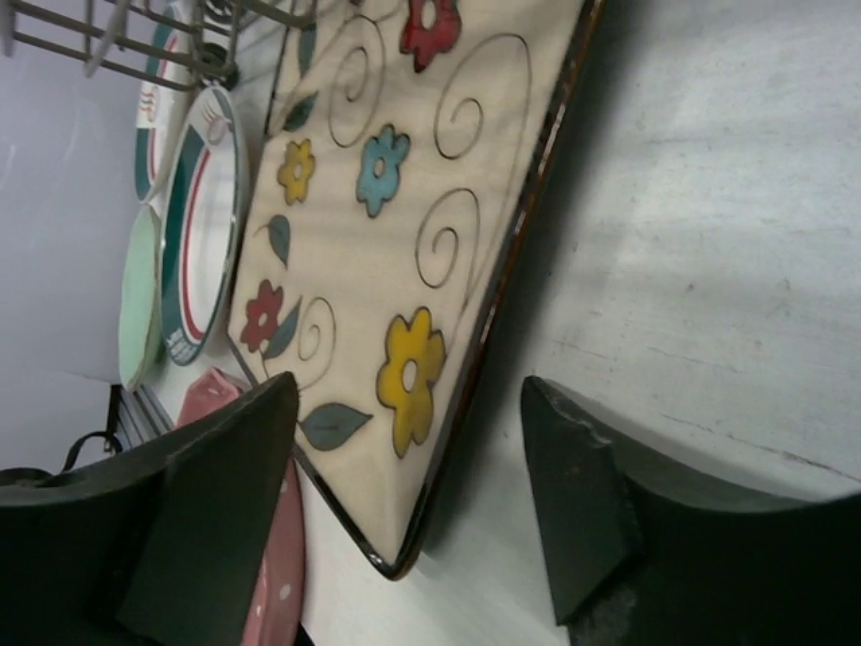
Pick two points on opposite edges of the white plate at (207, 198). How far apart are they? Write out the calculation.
Physical size: about 19.4 cm
Opposite edges: (174, 361), (227, 93)
Size in the image = sqrt((227 - 174)^2 + (361 - 93)^2) = 273 px
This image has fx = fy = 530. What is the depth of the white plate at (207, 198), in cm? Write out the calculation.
Depth = focal length * physical size / size in the image = 530 * 19.4 / 273 = 37.7 cm
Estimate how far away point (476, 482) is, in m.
0.167
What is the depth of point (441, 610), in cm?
17.5
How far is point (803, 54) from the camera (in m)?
0.104
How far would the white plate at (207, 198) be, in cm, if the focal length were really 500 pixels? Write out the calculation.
Depth = focal length * physical size / size in the image = 500 * 19.4 / 273 = 35.5 cm
